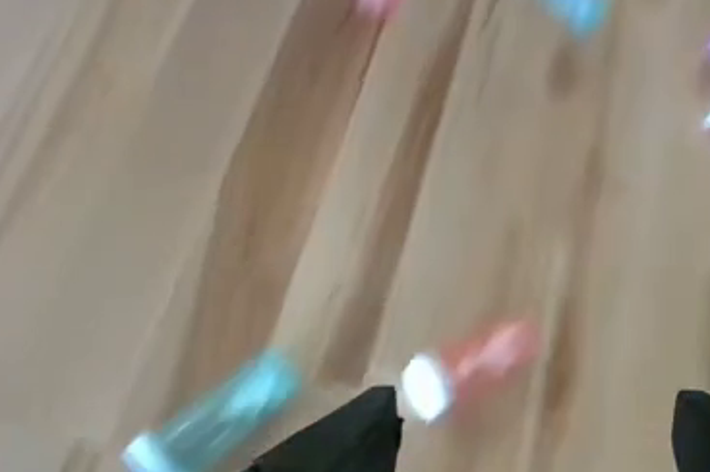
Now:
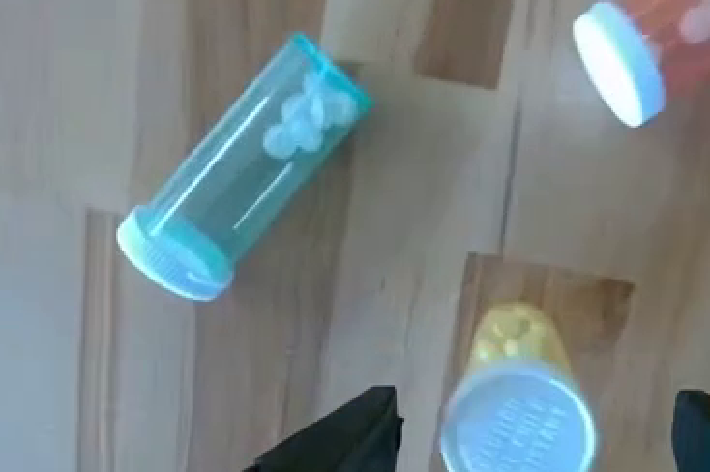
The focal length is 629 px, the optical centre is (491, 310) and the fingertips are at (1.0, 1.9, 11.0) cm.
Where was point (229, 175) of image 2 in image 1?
[202, 429]
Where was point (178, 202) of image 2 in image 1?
[164, 440]
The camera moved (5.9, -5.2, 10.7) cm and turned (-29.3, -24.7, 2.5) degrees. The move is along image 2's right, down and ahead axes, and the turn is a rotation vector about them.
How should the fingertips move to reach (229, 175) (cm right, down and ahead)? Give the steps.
Same point in image 1: (202, 429)
Lens distortion: small
Corrected for the turn = (202, 429) rotated by (29.3, 24.7, -2.5) degrees = (490, 104)
Shift in x = 490 − 229 = 261 px
Pixels from centre = 490 − 491 = -1 px
Depth = (focal length × move right − pixels from centre × move ahead) ÷ shift = (629 × 5.9 − (-1) × 10.7) ÷ 261 = (3711.1 − (-10.7)) ÷ 261 = 3721.8 ÷ 261 = 14.3 cm
Right of the camera = (x − centre x) × depth ÷ focal length = (229 − 491) × 14.3 ÷ 629 = -6.0 cm
Down from the camera = (y − centre y) × depth ÷ focal length = (175 − 310) × 14.3 ÷ 629 = -3.1 cm
From the fingertips = (right, down, depth) − fingertips = (-6.0, -3.1, 14.3) − (1.0, 1.9, 11.0) = (-7.0, -5.0, 3.3) cm
Between the fingers? no
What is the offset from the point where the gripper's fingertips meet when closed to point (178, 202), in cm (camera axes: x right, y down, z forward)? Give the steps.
Same point in image 1: (164, 440)
Lens distortion: small
Corrected for the turn = (164, 440) rotated by (29.3, 24.7, -2.5) degrees = (460, 116)
Shift in x = 460 − 178 = 282 px
Pixels from centre = 460 − 491 = -31 px
Depth = (focal length × move right − pixels from centre × move ahead) ÷ shift = (629 × 5.9 − (-31) × 10.7) ÷ 282 = (3711.1 − (-331.7)) ÷ 282 = 4042.8 ÷ 282 = 14.3 cm
Right of the camera = (x − centre x) × depth ÷ focal length = (178 − 491) × 14.3 ÷ 629 = -7.1 cm
Down from the camera = (y − centre y) × depth ÷ focal length = (202 − 310) × 14.3 ÷ 629 = -2.5 cm
From the fingertips = (right, down, depth) − fingertips = (-7.1, -2.5, 14.3) − (1.0, 1.9, 11.0) = (-8.1, -4.4, 3.3) cm
Between the fingers? no
